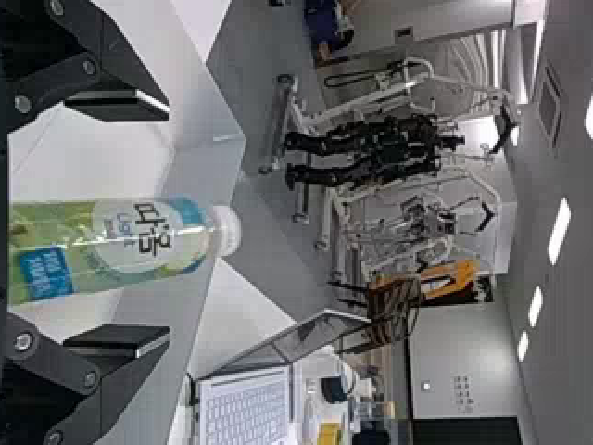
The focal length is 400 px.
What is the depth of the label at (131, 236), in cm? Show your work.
Real size ≈ 4.3 cm
Opposite edges: (100, 236), (176, 236)
Size in pixels = 176 - 100 = 76 px
Distance = focal length * real size / size in pixels = 400 * 4.3 / 76 = 22.6 cm
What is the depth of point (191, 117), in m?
0.44
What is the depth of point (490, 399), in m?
7.40
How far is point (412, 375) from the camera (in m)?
7.73
